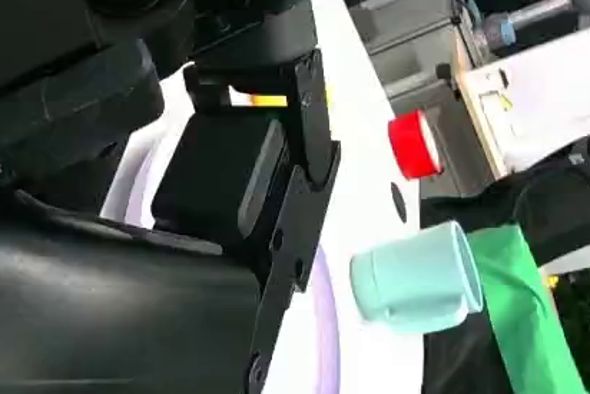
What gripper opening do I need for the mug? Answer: Approximately 109 mm.
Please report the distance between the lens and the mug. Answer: Roughly 461 mm.
